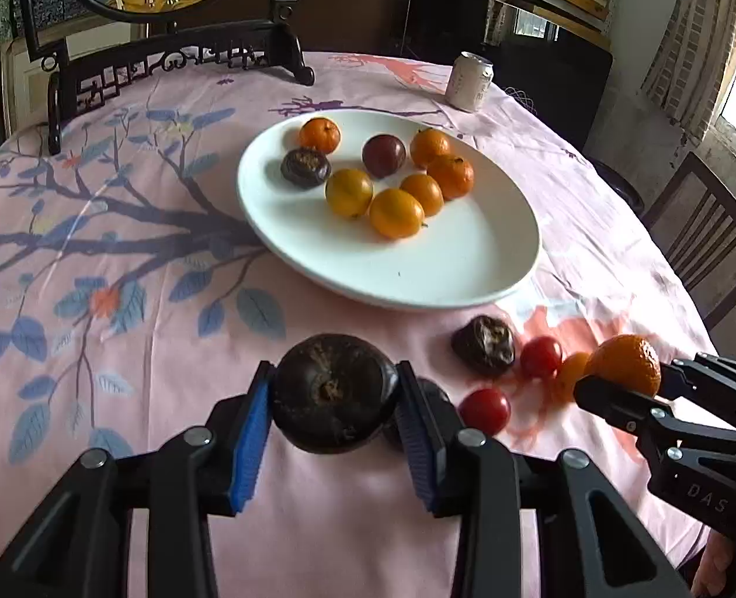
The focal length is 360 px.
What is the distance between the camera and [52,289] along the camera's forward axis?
0.190m

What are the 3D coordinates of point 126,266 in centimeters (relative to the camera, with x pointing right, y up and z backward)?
(-17.5, 2.2, -21.8)

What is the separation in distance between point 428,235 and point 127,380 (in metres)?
0.243

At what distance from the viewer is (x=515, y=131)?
48.4cm

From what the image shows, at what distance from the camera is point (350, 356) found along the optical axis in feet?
0.375

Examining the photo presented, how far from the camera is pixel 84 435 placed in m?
0.143

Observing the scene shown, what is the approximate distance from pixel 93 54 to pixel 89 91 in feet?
0.182

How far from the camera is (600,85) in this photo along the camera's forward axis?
1133 mm

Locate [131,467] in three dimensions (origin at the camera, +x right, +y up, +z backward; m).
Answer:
(-0.055, -0.041, -0.065)

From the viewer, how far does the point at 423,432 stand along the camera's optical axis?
0.081 meters

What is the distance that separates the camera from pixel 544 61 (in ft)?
3.618

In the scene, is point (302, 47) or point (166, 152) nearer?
point (166, 152)

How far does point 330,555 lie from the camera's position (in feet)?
0.474

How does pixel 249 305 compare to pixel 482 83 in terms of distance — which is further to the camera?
pixel 482 83

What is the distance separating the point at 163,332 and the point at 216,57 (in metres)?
0.443

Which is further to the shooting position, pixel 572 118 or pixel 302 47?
pixel 572 118

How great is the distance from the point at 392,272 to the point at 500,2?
1.304 metres

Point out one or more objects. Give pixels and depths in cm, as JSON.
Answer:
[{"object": "bench", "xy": [333, 537], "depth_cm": 15.1}, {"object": "mandarin", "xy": [625, 366], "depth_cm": 13.9}, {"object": "dark wrinkled fruit", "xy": [331, 394], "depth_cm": 10.6}, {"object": "white plate", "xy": [479, 263], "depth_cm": 28.0}]
